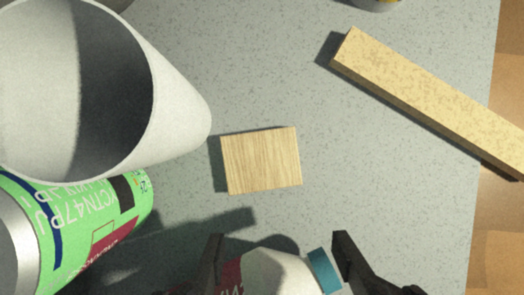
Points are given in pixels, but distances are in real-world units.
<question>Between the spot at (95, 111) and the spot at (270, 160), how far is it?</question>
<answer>about 12.4 cm</answer>
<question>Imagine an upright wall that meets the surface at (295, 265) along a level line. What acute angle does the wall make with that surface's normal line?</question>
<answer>about 71°</answer>
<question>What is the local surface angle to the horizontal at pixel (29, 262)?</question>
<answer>about 45°</answer>
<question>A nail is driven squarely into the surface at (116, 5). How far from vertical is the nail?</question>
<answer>about 69°</answer>
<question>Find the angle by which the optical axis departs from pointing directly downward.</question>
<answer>about 3°</answer>
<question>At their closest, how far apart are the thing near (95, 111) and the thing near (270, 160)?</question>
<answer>about 1.1 cm</answer>
